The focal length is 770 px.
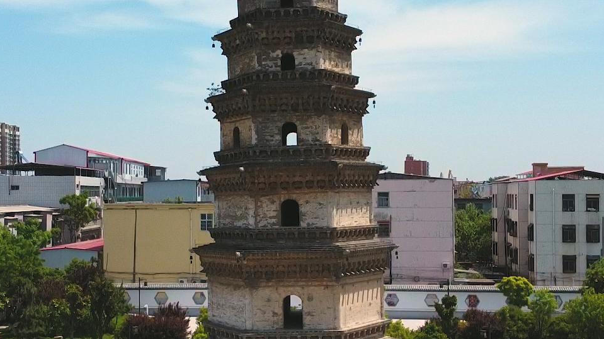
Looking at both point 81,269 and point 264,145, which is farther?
point 81,269

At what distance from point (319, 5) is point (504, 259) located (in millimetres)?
56601

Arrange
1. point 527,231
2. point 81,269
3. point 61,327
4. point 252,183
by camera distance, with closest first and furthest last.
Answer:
point 252,183, point 61,327, point 81,269, point 527,231

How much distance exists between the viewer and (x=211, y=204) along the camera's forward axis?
69.9 m

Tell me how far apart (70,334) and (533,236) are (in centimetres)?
3866

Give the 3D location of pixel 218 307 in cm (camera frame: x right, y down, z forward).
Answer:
(-284, 466, 2590)

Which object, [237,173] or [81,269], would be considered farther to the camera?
[81,269]

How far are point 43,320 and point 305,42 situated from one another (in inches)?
1160

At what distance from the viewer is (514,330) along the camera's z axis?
150 feet

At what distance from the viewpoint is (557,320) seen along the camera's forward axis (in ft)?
157

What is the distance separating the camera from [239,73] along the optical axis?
26.4 metres

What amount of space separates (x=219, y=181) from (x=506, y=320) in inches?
1040

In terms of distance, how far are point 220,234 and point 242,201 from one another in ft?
4.68

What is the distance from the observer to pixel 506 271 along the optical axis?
75157mm

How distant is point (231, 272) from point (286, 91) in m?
6.10

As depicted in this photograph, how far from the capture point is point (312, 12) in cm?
2528

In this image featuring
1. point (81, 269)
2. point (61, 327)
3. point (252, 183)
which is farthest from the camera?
point (81, 269)

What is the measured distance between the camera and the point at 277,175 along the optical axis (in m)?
24.4

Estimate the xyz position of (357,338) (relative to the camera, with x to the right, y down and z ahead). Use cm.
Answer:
(178, 546, 2500)

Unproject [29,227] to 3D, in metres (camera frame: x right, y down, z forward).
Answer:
(-22.56, 4.77, 62.70)

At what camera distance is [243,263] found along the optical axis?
79.2 feet

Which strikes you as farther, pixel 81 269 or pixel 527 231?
pixel 527 231

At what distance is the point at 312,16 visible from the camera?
83.0 feet
